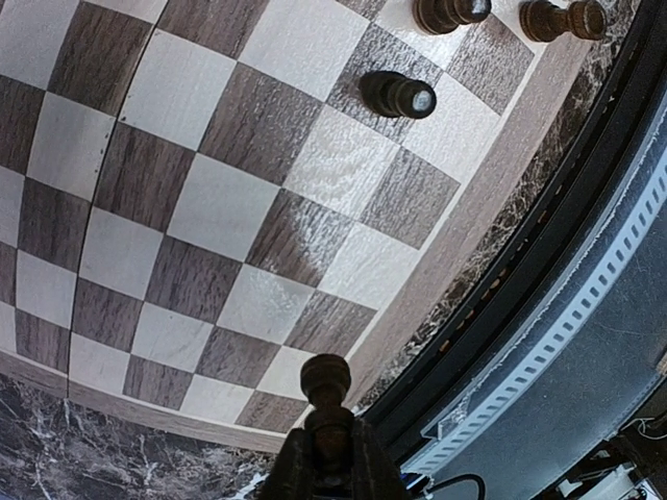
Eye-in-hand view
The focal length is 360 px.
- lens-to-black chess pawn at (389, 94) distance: 0.089 m
